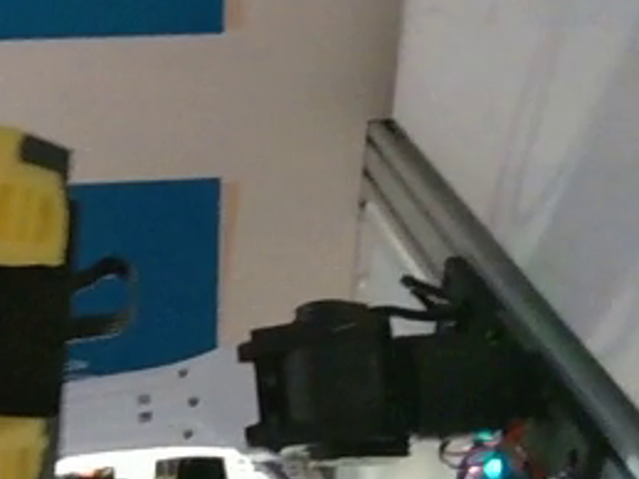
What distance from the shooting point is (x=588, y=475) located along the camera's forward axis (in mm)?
494

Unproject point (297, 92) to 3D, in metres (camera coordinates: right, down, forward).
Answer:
(-0.020, -0.120, 0.802)

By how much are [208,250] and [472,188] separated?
29.4 centimetres

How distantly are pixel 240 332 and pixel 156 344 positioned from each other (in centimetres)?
7.9

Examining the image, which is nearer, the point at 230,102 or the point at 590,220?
the point at 590,220

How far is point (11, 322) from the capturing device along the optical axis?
20.4cm

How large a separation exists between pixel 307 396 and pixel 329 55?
14.30 inches

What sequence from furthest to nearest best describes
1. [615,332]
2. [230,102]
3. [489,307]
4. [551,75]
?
1. [230,102]
2. [489,307]
3. [551,75]
4. [615,332]

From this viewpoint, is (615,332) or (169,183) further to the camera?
(169,183)

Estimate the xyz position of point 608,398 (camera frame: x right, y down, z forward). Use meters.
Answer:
(0.136, 0.077, 0.484)

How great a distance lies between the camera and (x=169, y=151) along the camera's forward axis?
2.621ft

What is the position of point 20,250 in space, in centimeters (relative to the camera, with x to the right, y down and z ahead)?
(-5.6, 0.2, 17.5)

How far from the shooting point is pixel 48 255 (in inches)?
7.46

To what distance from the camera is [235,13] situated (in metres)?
0.759

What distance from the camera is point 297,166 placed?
0.833 m

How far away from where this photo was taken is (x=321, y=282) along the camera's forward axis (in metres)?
0.898

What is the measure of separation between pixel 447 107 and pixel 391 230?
14.7 centimetres

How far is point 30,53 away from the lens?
73.5 cm

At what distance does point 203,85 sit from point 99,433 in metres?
0.338

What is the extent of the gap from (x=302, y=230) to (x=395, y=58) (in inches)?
6.68

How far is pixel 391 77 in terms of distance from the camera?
0.815 meters

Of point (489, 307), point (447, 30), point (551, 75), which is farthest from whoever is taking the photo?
point (447, 30)

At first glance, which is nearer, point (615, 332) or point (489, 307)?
point (615, 332)
